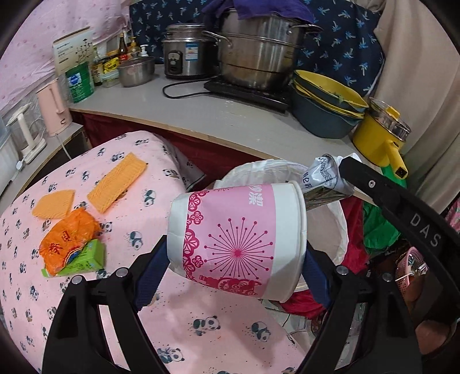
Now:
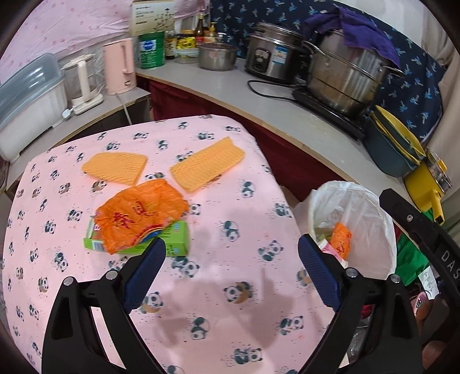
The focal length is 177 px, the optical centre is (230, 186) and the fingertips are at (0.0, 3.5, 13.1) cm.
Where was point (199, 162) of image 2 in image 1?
[108, 184]
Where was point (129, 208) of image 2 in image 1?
[59, 238]
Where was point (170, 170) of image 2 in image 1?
[87, 197]
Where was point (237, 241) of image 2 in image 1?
[141, 248]
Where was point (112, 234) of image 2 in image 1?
[49, 260]
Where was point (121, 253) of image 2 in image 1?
[64, 275]
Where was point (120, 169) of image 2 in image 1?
[57, 207]
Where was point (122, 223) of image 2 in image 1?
[55, 251]
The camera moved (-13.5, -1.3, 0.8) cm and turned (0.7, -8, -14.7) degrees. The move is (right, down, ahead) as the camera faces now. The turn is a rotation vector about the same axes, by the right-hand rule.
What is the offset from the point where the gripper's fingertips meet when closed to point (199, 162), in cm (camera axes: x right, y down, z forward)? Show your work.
Same point in image 1: (108, 184)
Lens distortion: too large to triangulate
Depth by eye ≈ 30.6 cm
Right of the camera = (x - centre x) × depth / focal length = (199 - 230) × 30.6 / 177 = -5.4 cm
Down from the camera = (y - centre y) × depth / focal length = (162 - 186) × 30.6 / 177 = -4.1 cm
From the fingertips = (right, down, depth) - fingertips = (-5.4, -4.1, 30.6) - (0.0, 3.5, 13.1) = (-5.4, -7.6, 17.5) cm
Would closing now pinch that exact spot? no
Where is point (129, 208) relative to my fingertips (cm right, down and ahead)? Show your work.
Same point in image 1: (59, 238)
Lens distortion: too large to triangulate
Depth by eye ≈ 21.1 cm
Right of the camera ≈ -13.7 cm
Down from the camera ≈ 2.9 cm
From the fingertips = (right, down, depth) - fingertips = (-13.7, 2.9, 21.1) - (0.0, 3.5, 13.1) = (-13.7, -0.6, 8.0) cm
Would closing now pinch that exact spot? no
